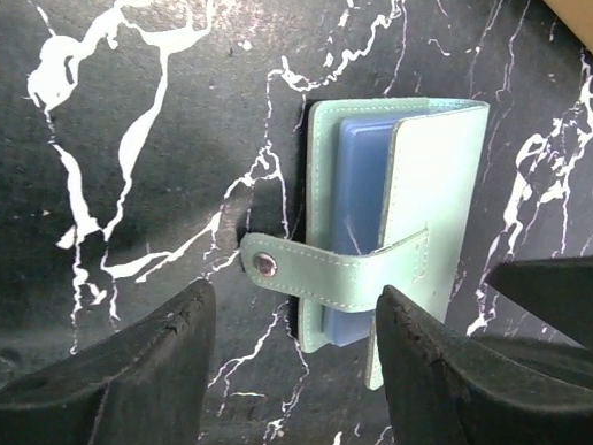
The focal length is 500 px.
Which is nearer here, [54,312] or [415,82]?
[54,312]

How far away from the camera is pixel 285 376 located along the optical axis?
22.0 centimetres

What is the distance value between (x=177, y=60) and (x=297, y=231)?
77mm

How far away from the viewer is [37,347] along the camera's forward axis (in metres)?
0.161

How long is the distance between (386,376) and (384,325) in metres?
0.013

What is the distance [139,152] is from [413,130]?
0.087 m

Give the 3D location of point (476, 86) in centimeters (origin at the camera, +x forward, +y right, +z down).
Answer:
(21.7, 7.9, -5.9)

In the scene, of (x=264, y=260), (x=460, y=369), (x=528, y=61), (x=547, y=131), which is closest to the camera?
(x=460, y=369)

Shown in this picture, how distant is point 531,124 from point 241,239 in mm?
158

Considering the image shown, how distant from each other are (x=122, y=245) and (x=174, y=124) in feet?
0.141

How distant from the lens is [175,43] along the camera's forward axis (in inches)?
5.93

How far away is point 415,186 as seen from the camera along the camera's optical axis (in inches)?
6.79

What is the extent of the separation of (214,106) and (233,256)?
0.182ft

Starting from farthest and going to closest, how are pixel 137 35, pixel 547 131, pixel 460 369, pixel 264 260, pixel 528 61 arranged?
pixel 547 131
pixel 528 61
pixel 264 260
pixel 137 35
pixel 460 369

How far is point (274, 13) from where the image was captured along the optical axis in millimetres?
162

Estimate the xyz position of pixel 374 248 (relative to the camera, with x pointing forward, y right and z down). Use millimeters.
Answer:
(186, 29, 10)

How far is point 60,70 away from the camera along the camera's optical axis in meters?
0.138

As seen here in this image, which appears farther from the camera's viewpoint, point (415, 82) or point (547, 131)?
point (547, 131)

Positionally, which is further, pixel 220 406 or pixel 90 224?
pixel 220 406

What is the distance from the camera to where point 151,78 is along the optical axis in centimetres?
15.1

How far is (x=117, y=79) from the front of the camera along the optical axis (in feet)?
0.480

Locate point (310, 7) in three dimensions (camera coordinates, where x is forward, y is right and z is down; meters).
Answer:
(0.168, 0.005, -0.072)

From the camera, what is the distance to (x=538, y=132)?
24.8cm
